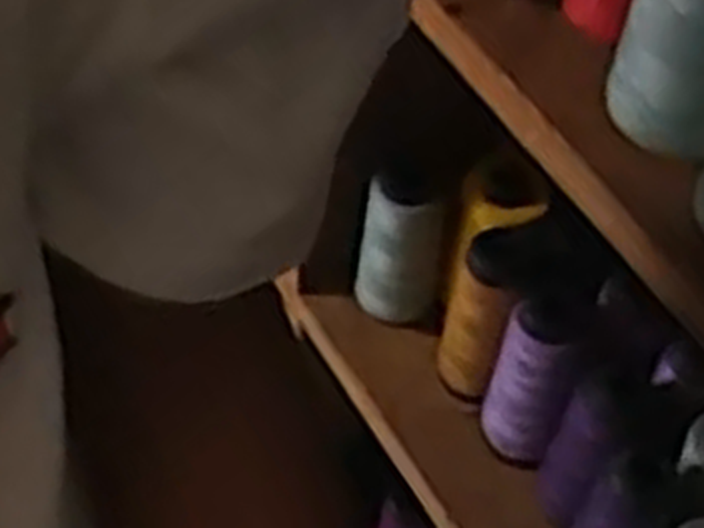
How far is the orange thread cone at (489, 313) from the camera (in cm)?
77.6
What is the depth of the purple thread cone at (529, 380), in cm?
75.3
